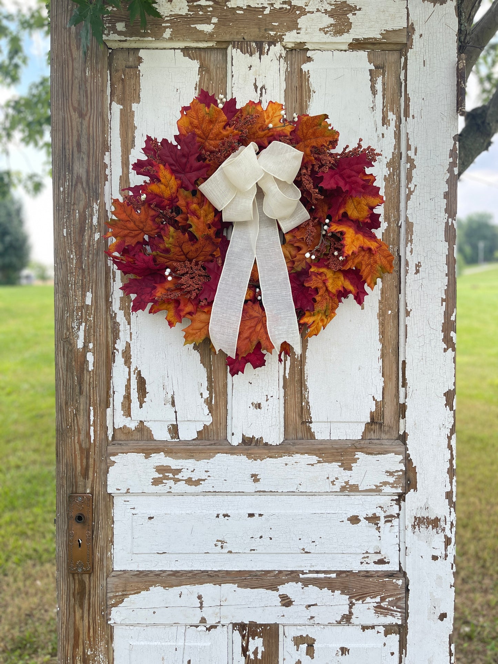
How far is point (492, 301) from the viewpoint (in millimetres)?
14086

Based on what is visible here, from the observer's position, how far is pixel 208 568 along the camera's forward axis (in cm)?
143

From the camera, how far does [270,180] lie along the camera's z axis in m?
1.30

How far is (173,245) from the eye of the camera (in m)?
1.30

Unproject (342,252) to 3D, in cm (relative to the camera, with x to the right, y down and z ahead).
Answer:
(26, -22, 132)

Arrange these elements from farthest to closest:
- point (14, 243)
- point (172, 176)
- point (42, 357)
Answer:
1. point (14, 243)
2. point (42, 357)
3. point (172, 176)

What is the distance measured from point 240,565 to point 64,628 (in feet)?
1.82

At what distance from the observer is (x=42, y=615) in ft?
9.23

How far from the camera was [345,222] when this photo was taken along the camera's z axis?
1.31 meters

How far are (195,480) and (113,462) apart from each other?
0.83 feet

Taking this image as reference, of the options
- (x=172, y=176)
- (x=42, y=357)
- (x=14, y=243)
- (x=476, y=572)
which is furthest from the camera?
(x=14, y=243)

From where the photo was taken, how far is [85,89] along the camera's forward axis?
1407 millimetres

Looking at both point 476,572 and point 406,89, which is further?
point 476,572

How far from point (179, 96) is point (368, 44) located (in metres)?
0.58

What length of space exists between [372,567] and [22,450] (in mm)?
4352

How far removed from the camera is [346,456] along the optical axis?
142 centimetres

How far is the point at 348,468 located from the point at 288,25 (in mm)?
1310

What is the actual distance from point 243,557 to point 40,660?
185 centimetres

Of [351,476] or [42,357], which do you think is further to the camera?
[42,357]

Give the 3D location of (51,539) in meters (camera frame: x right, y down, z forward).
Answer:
(-1.44, 1.51, 3.47)

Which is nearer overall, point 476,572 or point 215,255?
point 215,255

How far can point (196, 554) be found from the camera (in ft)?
4.69

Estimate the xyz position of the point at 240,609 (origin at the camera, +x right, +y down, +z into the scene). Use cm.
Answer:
(-3, 83, 142)
